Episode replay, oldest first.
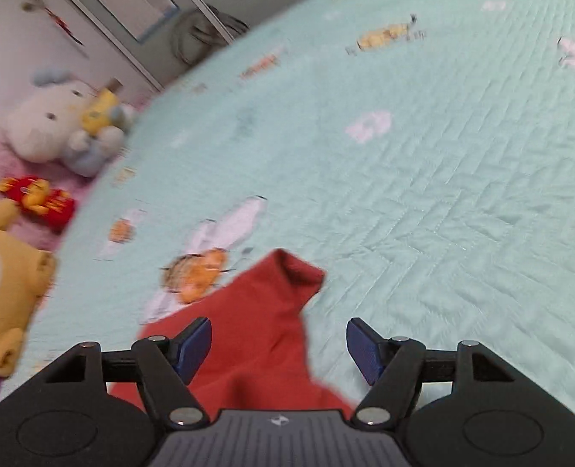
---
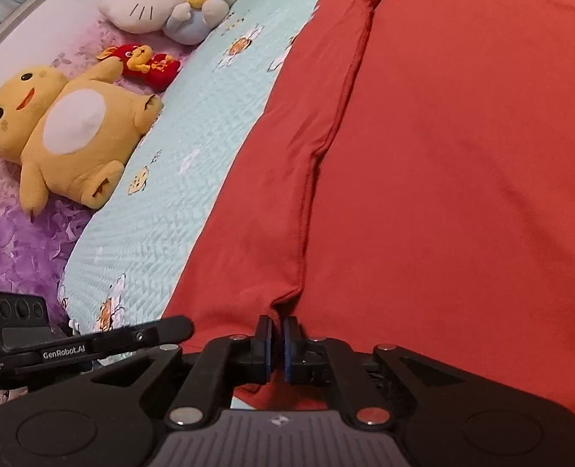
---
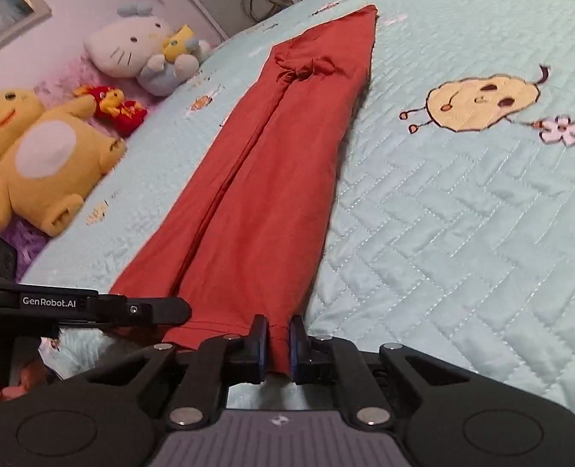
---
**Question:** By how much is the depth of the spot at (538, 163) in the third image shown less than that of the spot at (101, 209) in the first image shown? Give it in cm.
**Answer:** 61.5 centimeters

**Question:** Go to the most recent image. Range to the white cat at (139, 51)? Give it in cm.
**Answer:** 118.0 centimeters

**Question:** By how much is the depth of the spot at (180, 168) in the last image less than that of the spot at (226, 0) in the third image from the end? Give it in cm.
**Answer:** 124.9 centimeters

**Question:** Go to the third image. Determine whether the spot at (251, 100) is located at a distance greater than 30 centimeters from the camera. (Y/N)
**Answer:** Y

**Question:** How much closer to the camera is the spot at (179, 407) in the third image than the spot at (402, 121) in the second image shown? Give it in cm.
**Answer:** 11.6 centimeters

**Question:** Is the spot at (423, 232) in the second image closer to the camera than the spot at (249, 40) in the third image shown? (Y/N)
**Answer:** Y

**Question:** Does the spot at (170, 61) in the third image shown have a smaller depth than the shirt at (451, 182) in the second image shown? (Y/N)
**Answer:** N

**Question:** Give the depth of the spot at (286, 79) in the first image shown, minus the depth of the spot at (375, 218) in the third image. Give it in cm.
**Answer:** 33.7 centimeters

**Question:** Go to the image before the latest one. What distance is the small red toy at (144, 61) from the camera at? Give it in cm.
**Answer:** 104.4 centimeters

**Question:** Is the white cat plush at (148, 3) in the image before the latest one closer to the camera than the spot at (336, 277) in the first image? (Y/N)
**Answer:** N

